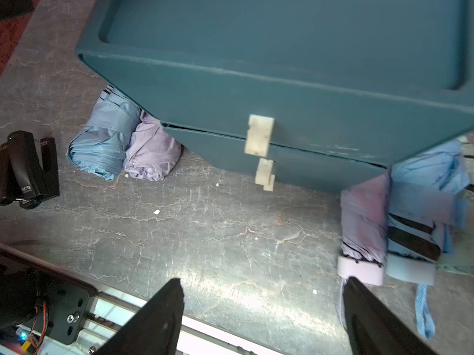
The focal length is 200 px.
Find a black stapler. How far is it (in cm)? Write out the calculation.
Pixel: (22, 168)
Opposite edges: (21, 208), (31, 133)
Size in the image = √((31 − 21)² + (208 − 133)²) = 76 px
Real size ≈ 11.5 cm
Distance from the camera = focal length × real size ÷ size in the image = 200 × 11.5 ÷ 76 = 30.3 cm
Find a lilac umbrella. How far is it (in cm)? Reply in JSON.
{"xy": [363, 217], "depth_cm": 24.7}
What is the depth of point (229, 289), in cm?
28.1
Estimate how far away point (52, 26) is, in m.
0.407
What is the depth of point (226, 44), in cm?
9.4
